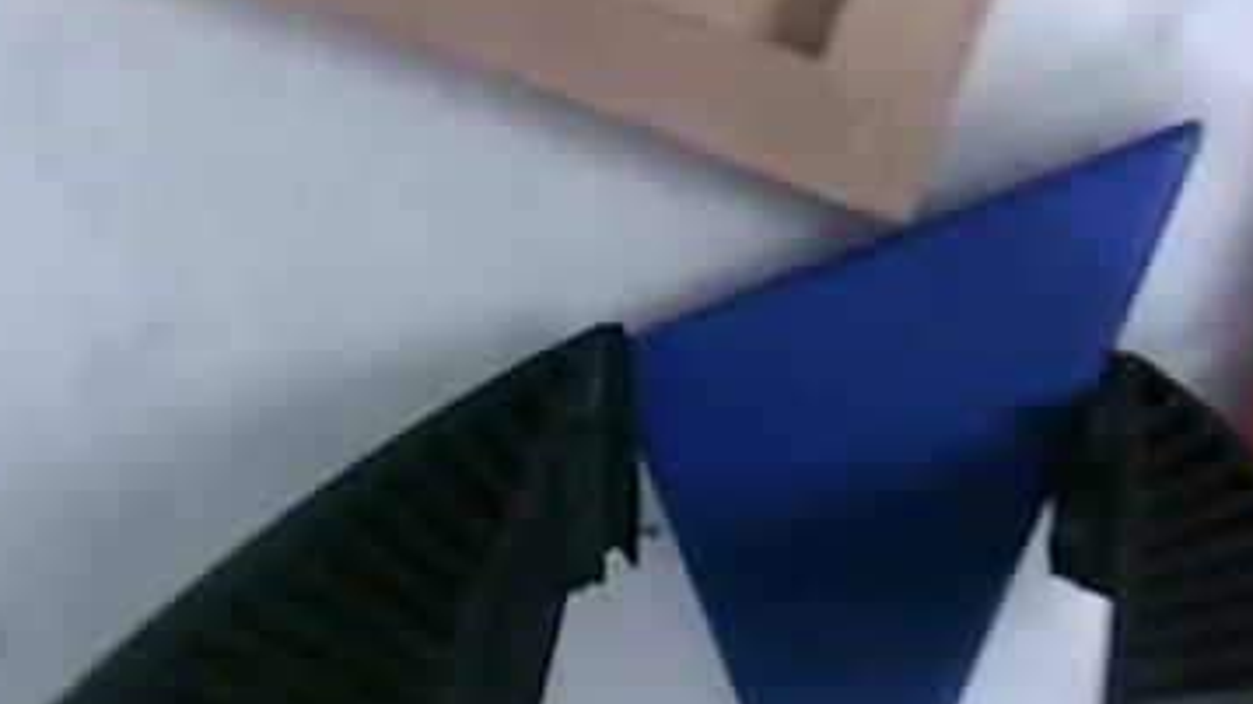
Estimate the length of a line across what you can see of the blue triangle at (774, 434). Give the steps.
True size ≈ 3.1 cm
Edge pixels: (636, 373), (1027, 545)
Apparent size = sqrt((1027 - 636)^2 + (545 - 373)^2) = 427 px
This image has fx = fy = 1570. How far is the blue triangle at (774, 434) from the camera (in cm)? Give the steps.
Depth = focal length * true size / apparent size = 1570 * 3.1 / 427 = 11.4 cm
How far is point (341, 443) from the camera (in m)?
0.126
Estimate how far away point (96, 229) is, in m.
0.127
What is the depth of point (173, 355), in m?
0.127
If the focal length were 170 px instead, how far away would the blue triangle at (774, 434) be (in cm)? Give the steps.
Depth = focal length * true size / apparent size = 170 * 3.1 / 427 = 1.2 cm
